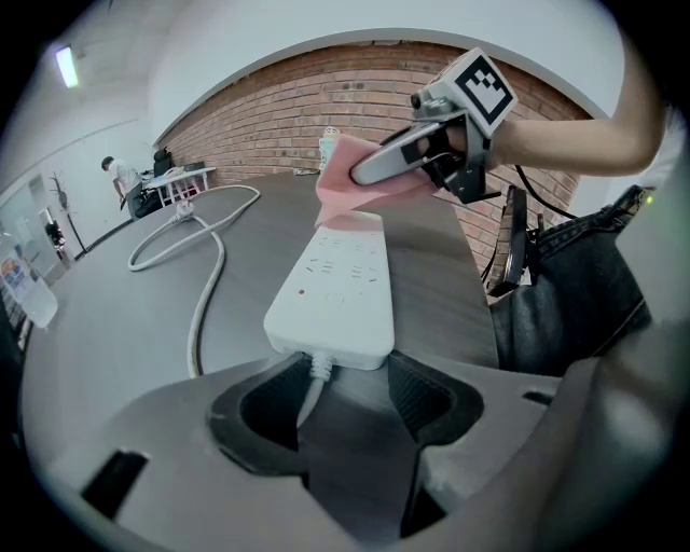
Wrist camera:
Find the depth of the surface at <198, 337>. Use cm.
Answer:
10.3
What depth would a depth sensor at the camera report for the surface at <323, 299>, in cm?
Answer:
11.3
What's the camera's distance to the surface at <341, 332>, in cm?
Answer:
9.5
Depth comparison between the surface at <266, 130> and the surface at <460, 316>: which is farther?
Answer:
surface at <266, 130>
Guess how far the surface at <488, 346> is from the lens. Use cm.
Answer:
12.1
